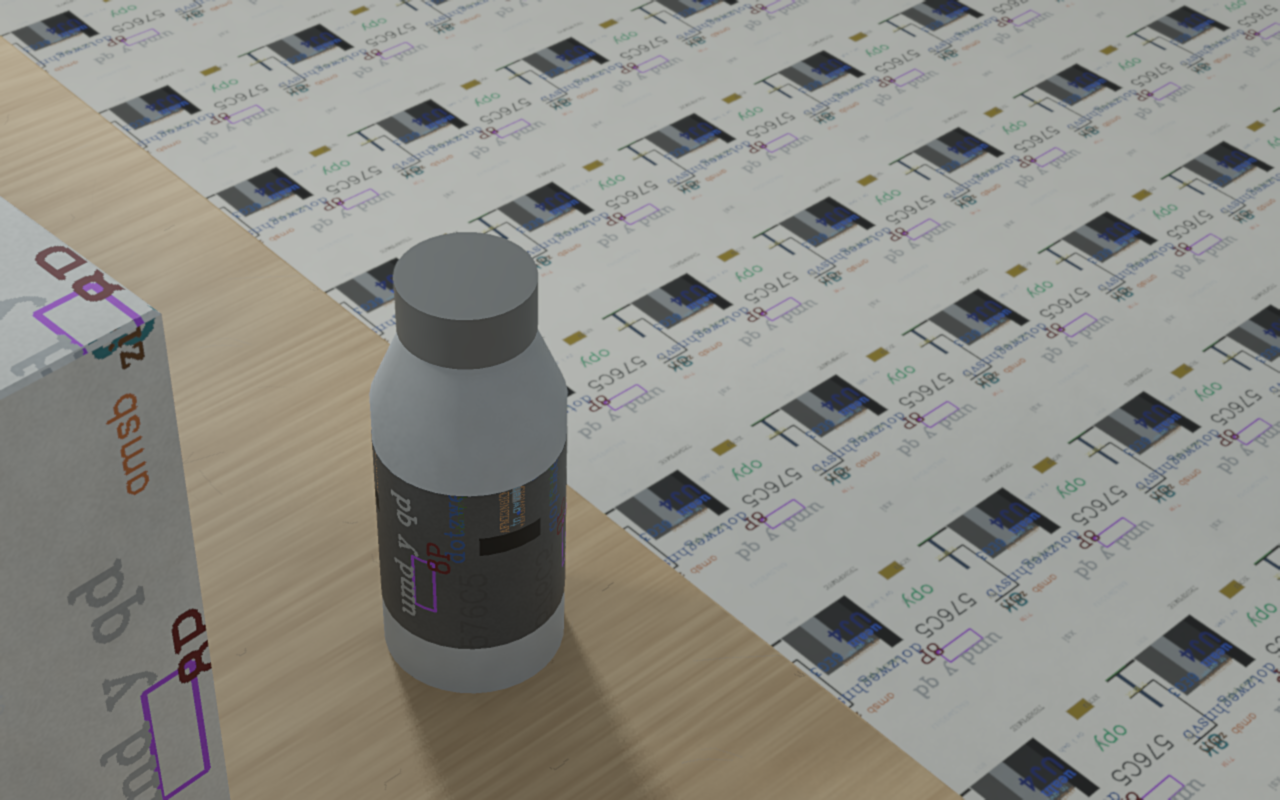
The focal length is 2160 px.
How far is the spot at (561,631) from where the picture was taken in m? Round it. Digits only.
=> 0.5
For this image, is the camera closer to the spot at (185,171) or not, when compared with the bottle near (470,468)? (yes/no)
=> No
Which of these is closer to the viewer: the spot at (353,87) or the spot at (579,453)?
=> spot at (579,453)
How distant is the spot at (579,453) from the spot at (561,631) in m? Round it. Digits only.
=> 1.0
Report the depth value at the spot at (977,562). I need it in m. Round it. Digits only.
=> 1.4
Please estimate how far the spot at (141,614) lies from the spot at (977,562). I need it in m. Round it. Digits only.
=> 1.1
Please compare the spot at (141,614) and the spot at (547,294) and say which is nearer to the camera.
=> spot at (141,614)
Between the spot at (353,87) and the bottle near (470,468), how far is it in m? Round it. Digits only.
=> 1.4
